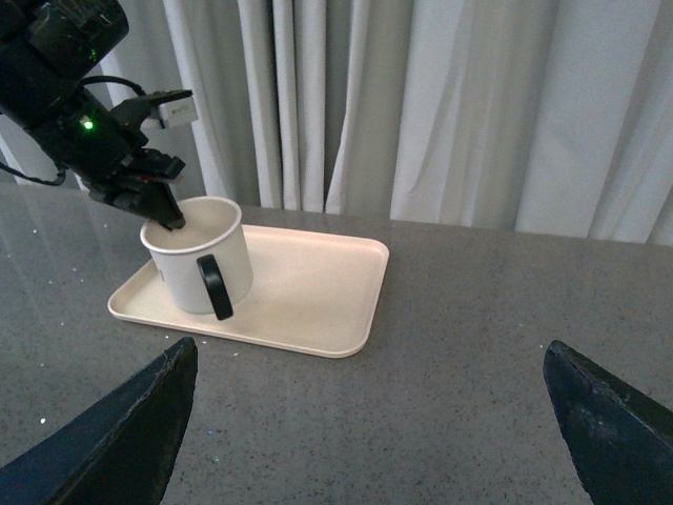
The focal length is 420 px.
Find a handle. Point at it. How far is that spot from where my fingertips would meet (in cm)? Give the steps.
Where the fingertips would meet: pixel (369, 351), depth ≈ 10.0 cm
Handle: pixel (208, 268), depth ≈ 39.5 cm
Forward = object depth - fingertip depth = 39.5 - 10.0 = 29.5 cm
Right of the fingertips ≈ -12.9 cm
Down from the fingertips ≈ -1.2 cm
Distance = √(forward² + right² + down²) = √(29.5² + (-12.9)² + (-1.2)²) = 32.2 cm
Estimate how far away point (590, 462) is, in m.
0.084
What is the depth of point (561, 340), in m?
0.438
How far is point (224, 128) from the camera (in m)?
0.670
